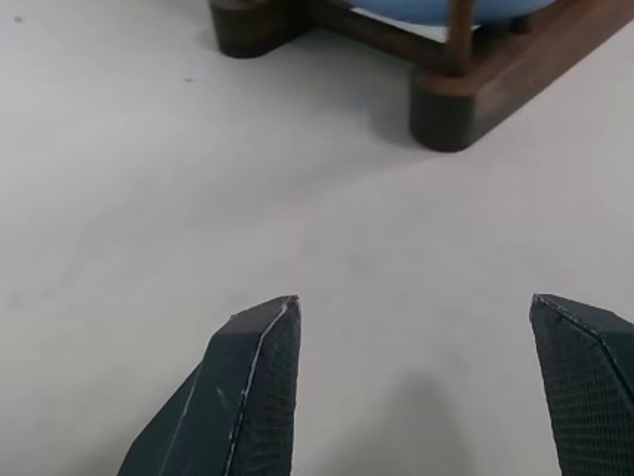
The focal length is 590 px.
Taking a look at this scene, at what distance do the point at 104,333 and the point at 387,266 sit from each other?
0.066m

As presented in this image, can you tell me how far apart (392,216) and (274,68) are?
93mm

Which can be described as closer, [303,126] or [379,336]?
[379,336]

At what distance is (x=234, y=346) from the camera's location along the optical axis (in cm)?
8.0

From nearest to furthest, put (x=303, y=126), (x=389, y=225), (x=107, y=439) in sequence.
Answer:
(x=107, y=439), (x=389, y=225), (x=303, y=126)

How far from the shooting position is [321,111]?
0.196 m

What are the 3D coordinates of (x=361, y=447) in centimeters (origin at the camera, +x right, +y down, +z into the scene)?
(0.8, 3.9, 10.6)

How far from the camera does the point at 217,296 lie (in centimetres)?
13.8

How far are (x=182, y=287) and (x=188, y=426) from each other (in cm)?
7.6

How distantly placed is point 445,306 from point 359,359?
0.96 inches

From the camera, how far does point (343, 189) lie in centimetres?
16.6

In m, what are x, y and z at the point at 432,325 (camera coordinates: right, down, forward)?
(0.025, 0.019, 0.127)

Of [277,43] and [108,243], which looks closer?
[108,243]

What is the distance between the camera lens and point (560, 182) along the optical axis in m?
0.163

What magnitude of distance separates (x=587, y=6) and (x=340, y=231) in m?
0.133

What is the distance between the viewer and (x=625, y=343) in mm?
72

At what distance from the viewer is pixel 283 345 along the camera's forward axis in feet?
0.315

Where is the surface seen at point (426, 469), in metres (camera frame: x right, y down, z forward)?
(0.020, 0.042, 0.102)

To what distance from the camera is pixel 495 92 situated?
6.93 inches

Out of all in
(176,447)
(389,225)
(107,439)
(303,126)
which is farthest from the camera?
(303,126)

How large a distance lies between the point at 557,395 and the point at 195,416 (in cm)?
6.0

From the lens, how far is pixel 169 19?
9.94 inches
